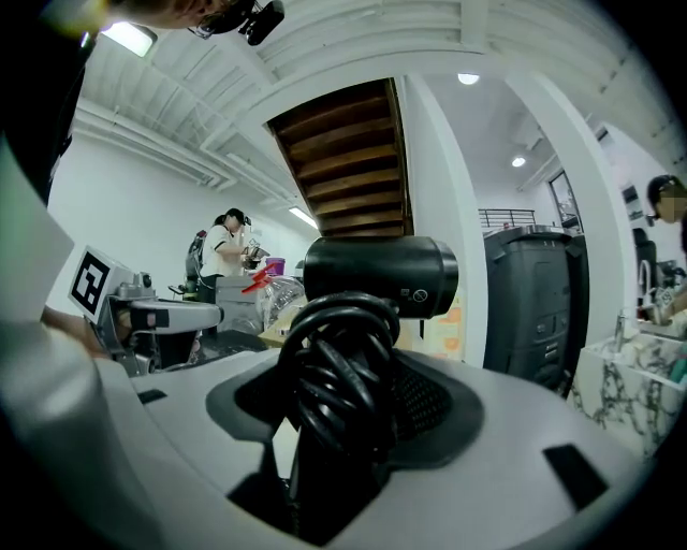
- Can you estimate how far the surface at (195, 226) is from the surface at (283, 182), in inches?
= 60.0
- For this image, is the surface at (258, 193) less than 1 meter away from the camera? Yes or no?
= No.
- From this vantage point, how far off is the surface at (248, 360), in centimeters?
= 7.8
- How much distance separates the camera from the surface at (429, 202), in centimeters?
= 117.3
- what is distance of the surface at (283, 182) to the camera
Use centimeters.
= 243.4
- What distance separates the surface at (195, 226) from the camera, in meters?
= 1.738
